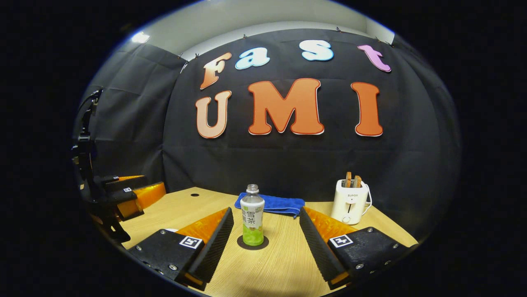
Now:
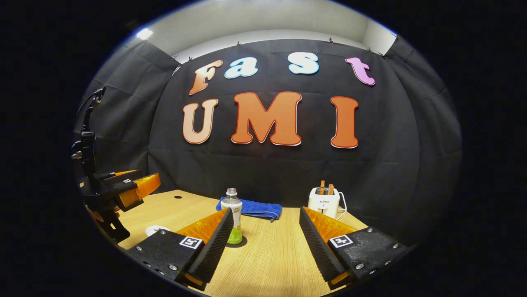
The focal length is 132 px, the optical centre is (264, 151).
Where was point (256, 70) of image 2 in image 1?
[268, 59]
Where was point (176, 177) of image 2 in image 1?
[193, 174]
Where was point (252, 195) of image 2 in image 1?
[274, 190]
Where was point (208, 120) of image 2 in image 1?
[222, 113]
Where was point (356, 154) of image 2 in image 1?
[381, 142]
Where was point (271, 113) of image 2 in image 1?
[289, 101]
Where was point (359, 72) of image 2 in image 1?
[373, 59]
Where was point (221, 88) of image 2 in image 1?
[233, 80]
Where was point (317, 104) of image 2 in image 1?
[337, 90]
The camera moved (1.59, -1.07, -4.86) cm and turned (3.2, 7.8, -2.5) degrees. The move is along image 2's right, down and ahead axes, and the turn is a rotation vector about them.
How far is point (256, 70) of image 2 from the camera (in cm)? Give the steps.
Same point in image 1: (268, 59)
Lens distortion: too large to triangulate
Estimated depth ≈ 76.3 cm
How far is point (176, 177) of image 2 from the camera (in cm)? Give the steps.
Same point in image 1: (193, 174)
Lens distortion: too large to triangulate
Estimated depth ≈ 79.7 cm
